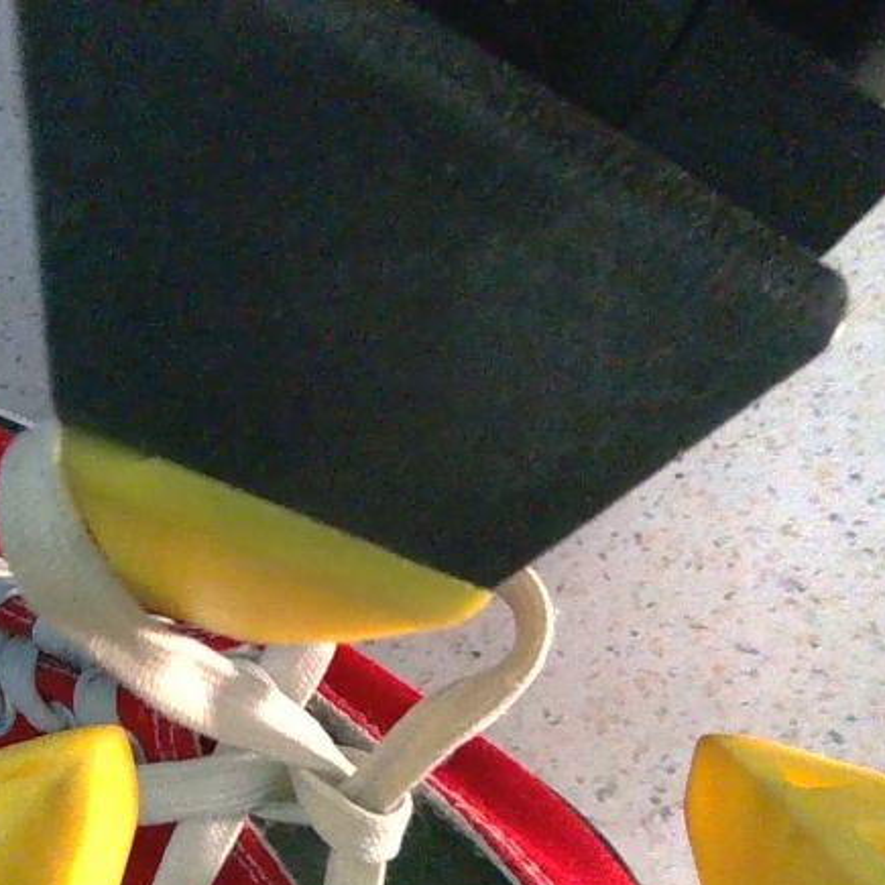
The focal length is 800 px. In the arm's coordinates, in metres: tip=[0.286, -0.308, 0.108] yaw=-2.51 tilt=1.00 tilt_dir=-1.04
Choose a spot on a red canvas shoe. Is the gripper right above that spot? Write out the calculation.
Red canvas shoe: at (350, 835)
Going straight down, the gripper lands at: (392, 798)
Gap right in the image ≈ -0.005 m
Gap up in the image ≈ -0.004 m
Image right, in the arm's axes = (cos(yaw), sin(yaw)) = (cos(-2.51), sin(-2.51)) = (-0.807, -0.590)
Image up, in the arm's axes = (-sin(yaw), cos(yaw)) = (0.590, -0.807)
Move = gap right * image right + gap up * image up = -0.005 * (-0.807, -0.590) + (-0.004) * (0.590, -0.807) = (0.002, 0.006) m
Goal = tip + move = (0.286, -0.308) + (0.002, 0.006) = (0.288, -0.302) m
Distance to move = sqrt(0.002^2 + 0.006^2) = 0.006 m
Lined up (within 0.02 m)? 0.006 < 0.02, so yes
